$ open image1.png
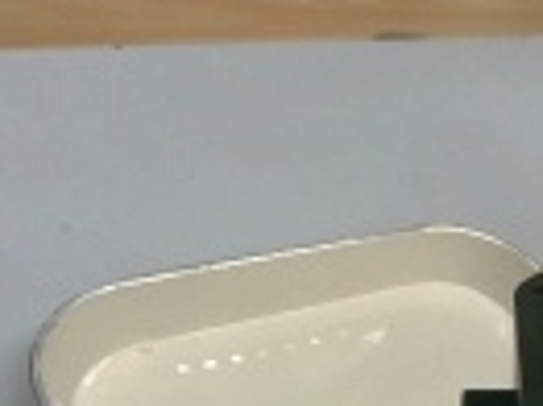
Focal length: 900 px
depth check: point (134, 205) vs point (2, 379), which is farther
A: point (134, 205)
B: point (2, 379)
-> A
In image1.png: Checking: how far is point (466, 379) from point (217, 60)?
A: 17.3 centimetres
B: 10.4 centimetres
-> A
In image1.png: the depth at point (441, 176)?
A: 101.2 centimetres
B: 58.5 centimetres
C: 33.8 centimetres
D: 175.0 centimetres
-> C
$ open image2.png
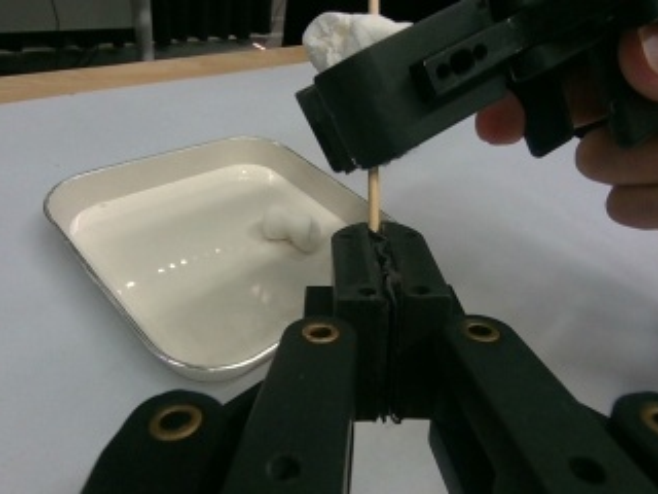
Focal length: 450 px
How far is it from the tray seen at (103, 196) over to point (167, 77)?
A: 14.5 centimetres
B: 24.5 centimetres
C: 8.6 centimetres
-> B
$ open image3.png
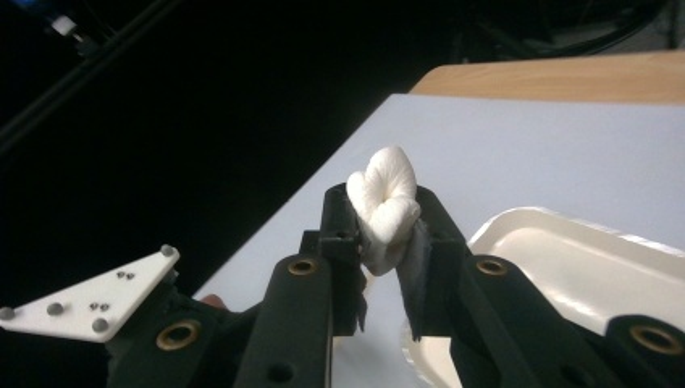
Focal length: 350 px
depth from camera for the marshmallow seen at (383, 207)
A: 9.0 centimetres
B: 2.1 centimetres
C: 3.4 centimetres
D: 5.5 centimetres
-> A
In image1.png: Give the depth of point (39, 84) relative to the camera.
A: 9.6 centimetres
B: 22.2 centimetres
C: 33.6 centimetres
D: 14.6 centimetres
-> C
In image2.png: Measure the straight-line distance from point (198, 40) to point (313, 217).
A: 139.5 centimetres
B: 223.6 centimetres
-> B
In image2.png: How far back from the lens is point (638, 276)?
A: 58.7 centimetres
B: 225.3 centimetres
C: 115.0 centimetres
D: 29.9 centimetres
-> D
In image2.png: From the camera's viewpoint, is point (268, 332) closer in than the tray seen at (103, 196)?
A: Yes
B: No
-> A
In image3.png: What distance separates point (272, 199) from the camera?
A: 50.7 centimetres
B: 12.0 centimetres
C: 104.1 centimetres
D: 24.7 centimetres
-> C
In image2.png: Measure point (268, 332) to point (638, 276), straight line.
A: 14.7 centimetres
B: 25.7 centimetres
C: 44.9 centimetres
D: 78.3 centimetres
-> B
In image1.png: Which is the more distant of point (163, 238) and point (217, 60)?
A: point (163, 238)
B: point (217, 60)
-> B
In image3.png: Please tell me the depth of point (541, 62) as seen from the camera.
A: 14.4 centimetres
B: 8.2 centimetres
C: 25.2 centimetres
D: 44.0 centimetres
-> D
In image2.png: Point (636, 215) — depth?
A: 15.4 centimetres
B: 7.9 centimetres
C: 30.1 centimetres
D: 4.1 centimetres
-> A
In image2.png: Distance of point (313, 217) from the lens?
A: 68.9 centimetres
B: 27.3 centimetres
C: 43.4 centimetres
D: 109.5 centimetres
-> B
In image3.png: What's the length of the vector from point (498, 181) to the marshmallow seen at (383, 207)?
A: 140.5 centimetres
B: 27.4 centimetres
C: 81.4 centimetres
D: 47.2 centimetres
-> B
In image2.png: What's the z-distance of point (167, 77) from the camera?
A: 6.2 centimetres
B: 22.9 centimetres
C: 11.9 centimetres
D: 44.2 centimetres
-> D
